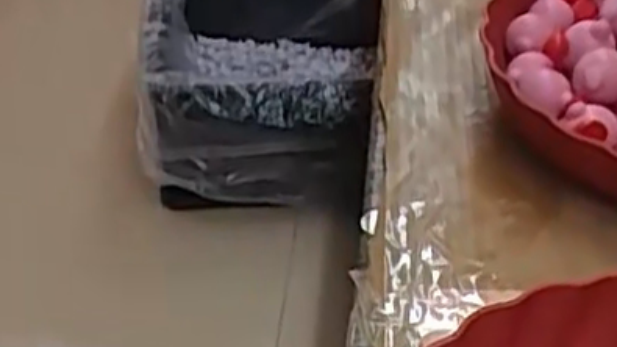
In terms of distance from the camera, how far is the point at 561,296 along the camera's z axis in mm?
389

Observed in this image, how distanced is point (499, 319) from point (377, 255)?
11.3 centimetres

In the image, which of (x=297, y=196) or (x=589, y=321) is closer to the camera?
(x=589, y=321)

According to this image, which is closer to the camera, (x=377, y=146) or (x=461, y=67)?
(x=377, y=146)

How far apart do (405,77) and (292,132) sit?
1.048 m

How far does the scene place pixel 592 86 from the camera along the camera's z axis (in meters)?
0.516

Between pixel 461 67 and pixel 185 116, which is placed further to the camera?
pixel 185 116

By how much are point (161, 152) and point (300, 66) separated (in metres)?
0.615

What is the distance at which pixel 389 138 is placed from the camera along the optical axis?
1.859 feet

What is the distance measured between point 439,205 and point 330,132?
1.158 meters

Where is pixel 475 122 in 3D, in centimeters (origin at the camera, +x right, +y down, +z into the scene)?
(9.9, -3.0, 57.7)

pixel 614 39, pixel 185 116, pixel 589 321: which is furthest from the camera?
pixel 185 116

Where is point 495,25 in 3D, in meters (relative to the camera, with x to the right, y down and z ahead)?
(0.112, -0.087, 0.586)

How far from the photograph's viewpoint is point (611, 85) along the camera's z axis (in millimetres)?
516

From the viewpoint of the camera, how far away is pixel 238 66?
215.5 cm

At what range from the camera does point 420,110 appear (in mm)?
584

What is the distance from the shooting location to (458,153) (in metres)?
0.550

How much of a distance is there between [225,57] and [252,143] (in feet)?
1.974

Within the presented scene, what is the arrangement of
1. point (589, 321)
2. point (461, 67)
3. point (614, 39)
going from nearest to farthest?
point (589, 321)
point (614, 39)
point (461, 67)

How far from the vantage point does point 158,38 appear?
1.874 metres

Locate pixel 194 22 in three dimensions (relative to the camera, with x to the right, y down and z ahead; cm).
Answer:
(-25.7, -34.0, 227.7)

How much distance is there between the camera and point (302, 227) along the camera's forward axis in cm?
180.5

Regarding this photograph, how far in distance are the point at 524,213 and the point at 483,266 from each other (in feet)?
0.181
